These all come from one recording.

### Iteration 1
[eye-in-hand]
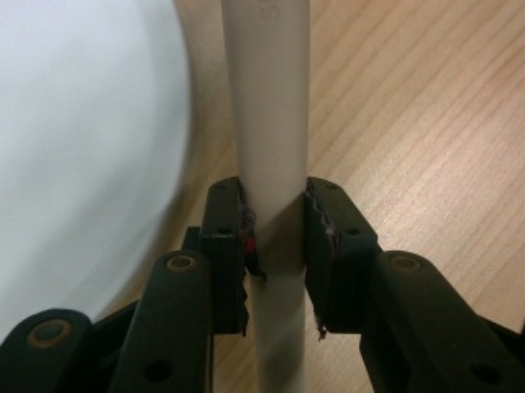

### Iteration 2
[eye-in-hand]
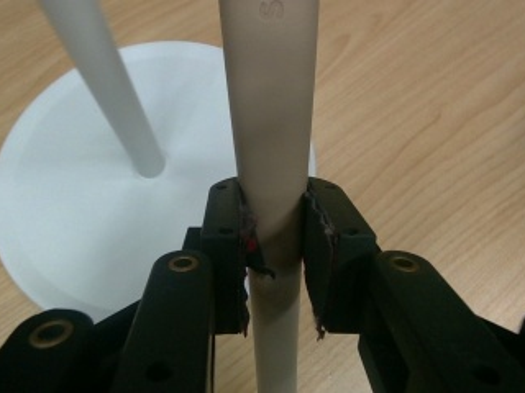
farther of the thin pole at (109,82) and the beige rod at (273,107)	thin pole
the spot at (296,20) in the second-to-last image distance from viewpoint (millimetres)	72
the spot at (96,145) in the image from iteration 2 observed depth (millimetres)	232
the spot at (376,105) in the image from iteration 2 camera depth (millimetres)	259
